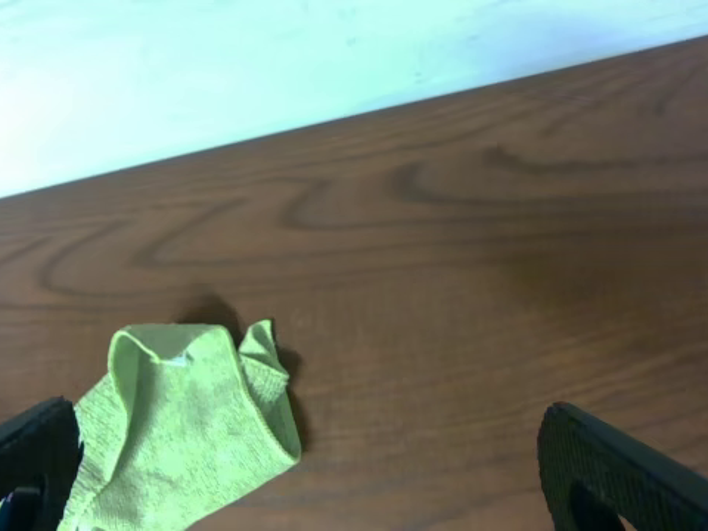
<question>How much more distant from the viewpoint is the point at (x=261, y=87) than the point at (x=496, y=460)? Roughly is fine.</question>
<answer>Roughly 126 millimeters</answer>
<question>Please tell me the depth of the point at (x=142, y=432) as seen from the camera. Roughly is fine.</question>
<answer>Roughly 319 millimeters</answer>
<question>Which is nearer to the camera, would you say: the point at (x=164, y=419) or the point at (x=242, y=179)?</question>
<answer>The point at (x=164, y=419)</answer>
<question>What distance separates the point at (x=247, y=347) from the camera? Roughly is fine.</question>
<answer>Roughly 335 millimeters</answer>
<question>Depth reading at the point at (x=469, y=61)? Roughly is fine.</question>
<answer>Roughly 405 millimeters</answer>
